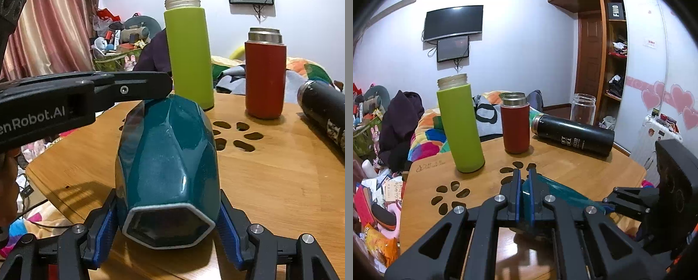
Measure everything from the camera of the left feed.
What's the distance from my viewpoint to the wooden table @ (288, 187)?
Around 13.5 cm.
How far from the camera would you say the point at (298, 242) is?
It's 6.2 cm away.
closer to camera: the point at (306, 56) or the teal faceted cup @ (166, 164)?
Closer: the teal faceted cup @ (166, 164)
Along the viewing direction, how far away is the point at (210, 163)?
Its depth is about 9.4 cm.
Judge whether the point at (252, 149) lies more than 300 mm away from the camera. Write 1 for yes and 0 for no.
0
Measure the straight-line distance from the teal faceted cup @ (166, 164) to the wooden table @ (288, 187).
About 12.2 cm apart.
